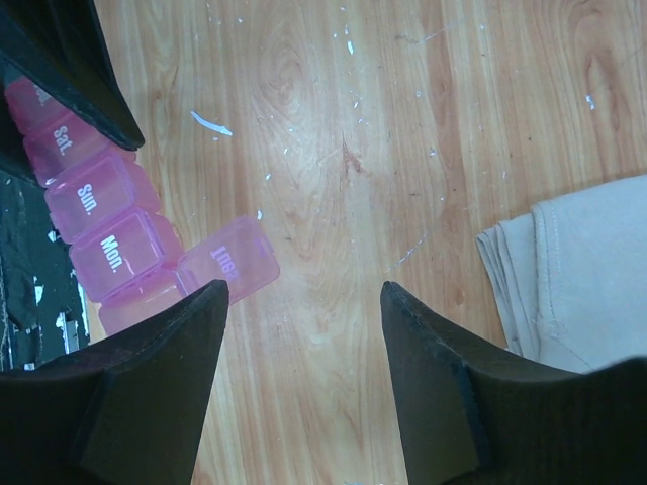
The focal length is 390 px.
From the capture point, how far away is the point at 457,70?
0.813 ft

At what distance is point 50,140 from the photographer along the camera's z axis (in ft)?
0.56

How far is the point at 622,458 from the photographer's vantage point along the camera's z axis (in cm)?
3.6

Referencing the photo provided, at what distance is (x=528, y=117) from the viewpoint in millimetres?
243

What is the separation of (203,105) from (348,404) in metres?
0.23

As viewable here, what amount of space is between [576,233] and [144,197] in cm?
22.0

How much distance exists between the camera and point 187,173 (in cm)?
27.2

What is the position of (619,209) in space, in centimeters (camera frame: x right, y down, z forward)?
(16.2, -1.6, 21.1)

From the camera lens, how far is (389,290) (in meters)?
0.14

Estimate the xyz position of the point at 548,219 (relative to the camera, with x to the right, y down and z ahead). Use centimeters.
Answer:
(12.4, -1.1, 21.3)

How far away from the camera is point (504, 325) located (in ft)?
0.79

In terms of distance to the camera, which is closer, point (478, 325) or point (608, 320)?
point (608, 320)

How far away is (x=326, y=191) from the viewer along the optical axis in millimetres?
260

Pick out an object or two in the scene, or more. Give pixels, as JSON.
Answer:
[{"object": "lid", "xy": [230, 261]}]

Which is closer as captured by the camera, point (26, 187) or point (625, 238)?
point (625, 238)

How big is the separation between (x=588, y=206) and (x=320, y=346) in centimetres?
17.8

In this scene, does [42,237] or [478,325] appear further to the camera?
[42,237]

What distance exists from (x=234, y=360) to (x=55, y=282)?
0.15 metres
